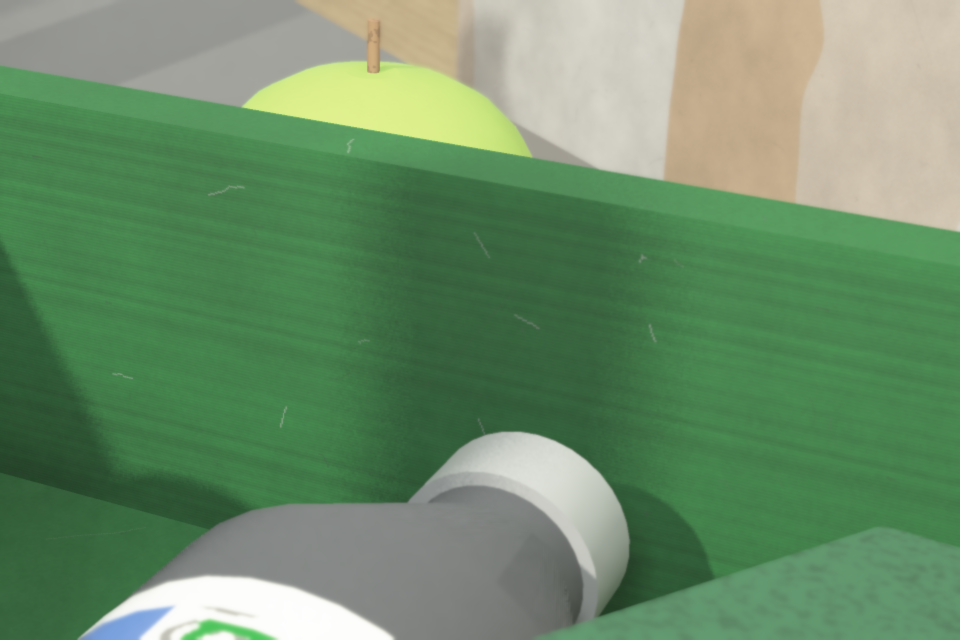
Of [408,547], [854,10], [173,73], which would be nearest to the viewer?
[408,547]

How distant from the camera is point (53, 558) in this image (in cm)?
29.1

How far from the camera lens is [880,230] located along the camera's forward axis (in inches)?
9.57

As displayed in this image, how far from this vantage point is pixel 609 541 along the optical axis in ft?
0.771

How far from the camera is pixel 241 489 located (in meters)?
0.295

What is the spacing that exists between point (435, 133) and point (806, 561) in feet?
0.561

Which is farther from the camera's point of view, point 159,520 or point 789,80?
point 789,80

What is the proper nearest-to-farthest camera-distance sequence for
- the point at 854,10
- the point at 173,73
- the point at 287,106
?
the point at 287,106 < the point at 173,73 < the point at 854,10

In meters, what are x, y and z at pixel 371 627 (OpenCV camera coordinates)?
(-0.011, 0.031, 0.173)

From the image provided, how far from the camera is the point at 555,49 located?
83.1 centimetres

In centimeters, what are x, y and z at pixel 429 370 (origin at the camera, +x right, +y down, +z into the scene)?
(-0.8, 0.8, 27.1)

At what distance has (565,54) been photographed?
0.824 m

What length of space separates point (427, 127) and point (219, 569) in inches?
6.11

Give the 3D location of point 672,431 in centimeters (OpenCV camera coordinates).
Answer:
(2.8, 1.6, 25.8)

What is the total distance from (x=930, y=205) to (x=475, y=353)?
0.396 metres

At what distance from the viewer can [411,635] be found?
17.5 centimetres

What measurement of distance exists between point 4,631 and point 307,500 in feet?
0.172

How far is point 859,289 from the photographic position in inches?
9.39

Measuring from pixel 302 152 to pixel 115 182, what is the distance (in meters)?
0.036

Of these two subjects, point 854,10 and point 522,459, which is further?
point 854,10

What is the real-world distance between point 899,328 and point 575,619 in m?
0.059

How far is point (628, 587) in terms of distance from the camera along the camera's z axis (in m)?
0.271
